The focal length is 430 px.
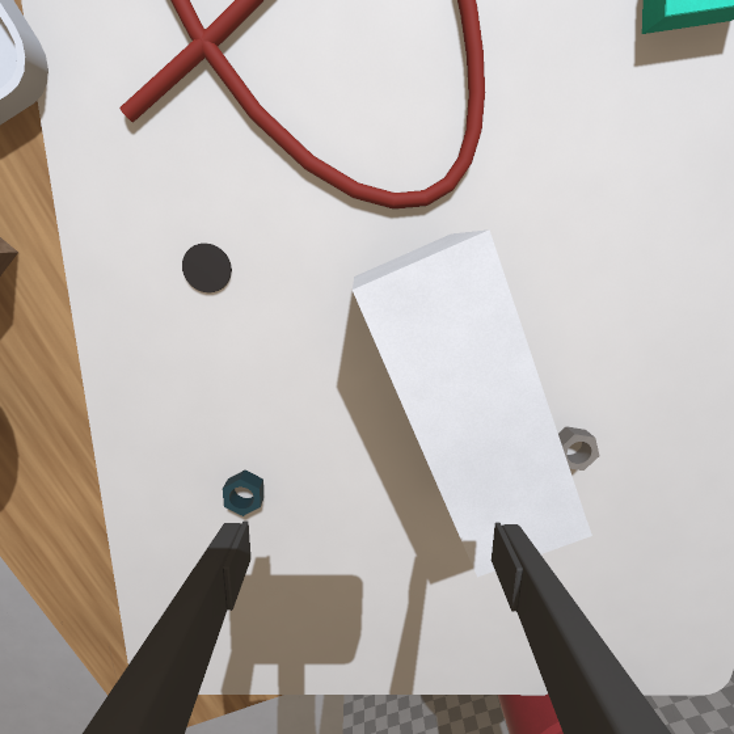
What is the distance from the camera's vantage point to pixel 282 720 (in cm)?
136.6

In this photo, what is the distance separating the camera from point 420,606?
262 mm

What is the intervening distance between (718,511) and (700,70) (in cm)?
22.6

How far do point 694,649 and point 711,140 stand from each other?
29.6 centimetres

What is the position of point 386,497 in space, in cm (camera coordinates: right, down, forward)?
(1.1, 7.2, 24.1)

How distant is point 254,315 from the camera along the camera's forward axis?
0.212 m

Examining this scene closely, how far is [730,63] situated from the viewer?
0.611 feet

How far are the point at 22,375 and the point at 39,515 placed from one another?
0.271 feet

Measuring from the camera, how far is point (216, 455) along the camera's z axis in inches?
9.15

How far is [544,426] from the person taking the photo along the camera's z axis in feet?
0.535

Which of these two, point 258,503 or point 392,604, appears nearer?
point 258,503

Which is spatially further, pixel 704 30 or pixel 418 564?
pixel 418 564

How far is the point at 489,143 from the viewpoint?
0.634 feet

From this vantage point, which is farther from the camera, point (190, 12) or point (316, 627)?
point (316, 627)

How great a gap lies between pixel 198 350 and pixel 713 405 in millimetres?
269

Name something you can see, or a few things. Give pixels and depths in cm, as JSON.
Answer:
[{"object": "coin", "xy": [206, 268], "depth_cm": 20.4}, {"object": "nut", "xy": [239, 501], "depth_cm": 23.5}, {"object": "block", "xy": [472, 392], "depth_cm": 15.9}]

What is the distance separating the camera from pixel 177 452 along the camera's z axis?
0.232 metres

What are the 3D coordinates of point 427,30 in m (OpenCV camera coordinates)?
(0.025, -0.140, 0.181)
